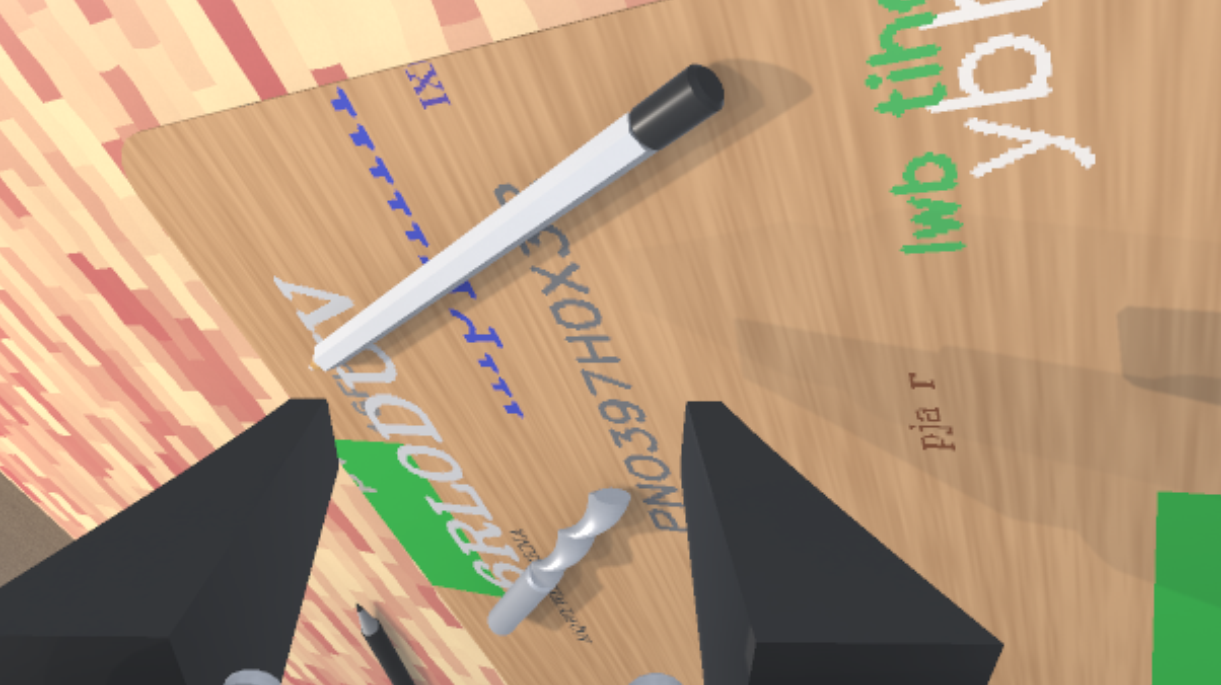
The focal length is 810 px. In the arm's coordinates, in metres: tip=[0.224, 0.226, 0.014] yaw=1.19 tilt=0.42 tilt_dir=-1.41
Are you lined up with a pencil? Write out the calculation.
Pencil: at (536, 207)
Going straight down, the gripper lands at: (613, 243)
Gap right in the image: about -0.012 m
Gap up in the image: about 0.010 m
Image right, in the arm's axes = (cos(yaw), sin(yaw)) = (cos(1.19), sin(1.19)) = (0.372, 0.928)
Image up, in the arm's axes = (-sin(yaw), cos(yaw)) = (-0.928, 0.372)
Move = gap right * image right + gap up * image up = -0.012 * (0.372, 0.928) + 0.010 * (-0.928, 0.372) = (-0.014, -0.007) m
Target = tip + move = (0.224, 0.226) + (-0.014, -0.007) = (0.210, 0.219) m
Length of the move = sqrt((-0.014)^2 + (-0.007)^2) = 0.016 m
Lined up (within 0.02 m)? 0.016 < 0.02, so yes
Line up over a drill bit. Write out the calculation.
Drill bit: at (566, 554)
Going straight down, the gripper lands at: (613, 243)
Gap right in the image: about -0.007 m
Gap up in the image: about -0.108 m
Image right, in the arm's axes = (cos(yaw), sin(yaw)) = (cos(1.19), sin(1.19)) = (0.372, 0.928)
Image up, in the arm's axes = (-sin(yaw), cos(yaw)) = (-0.928, 0.372)
Move = gap right * image right + gap up * image up = -0.007 * (0.372, 0.928) + (-0.108) * (-0.928, 0.372) = (0.098, -0.047) m
Target = tip + move = (0.224, 0.226) + (0.098, -0.047) = (0.322, 0.179) m
Length of the move = sqrt(0.098^2 + (-0.047)^2) = 0.109 m
Lined up before moving (within 0.02 m)? 0.109 >= 0.02, so no
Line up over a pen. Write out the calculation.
Pen: at (384, 651)
Going straight down, the gripper lands at: (613, 243)
Gap right in the image: about -0.092 m
Gap up in the image: about -0.247 m
Image right, in the arm's axes = (cos(yaw), sin(yaw)) = (cos(1.19), sin(1.19)) = (0.372, 0.928)
Image up, in the arm's axes = (-sin(yaw), cos(yaw)) = (-0.928, 0.372)
Move = gap right * image right + gap up * image up = -0.092 * (0.372, 0.928) + (-0.247) * (-0.928, 0.372) = (0.195, -0.177) m
Target = tip + move = (0.224, 0.226) + (0.195, -0.177) = (0.419, 0.049) m
Length of the move = sqrt(0.195^2 + (-0.177)^2) = 0.263 m
Lined up before moving (within 0.02 m)? 0.263 >= 0.02, so no
